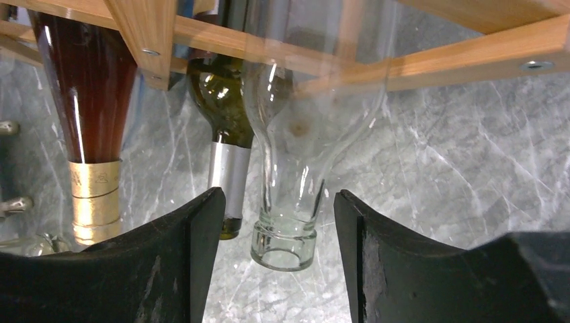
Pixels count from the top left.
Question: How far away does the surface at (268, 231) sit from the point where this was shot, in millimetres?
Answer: 123

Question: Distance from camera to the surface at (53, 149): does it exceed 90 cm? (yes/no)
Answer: no

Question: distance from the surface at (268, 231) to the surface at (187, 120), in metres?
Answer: 0.246

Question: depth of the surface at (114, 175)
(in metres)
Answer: 0.202

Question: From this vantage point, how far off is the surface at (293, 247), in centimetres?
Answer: 12.2

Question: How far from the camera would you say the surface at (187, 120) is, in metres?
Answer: 0.331

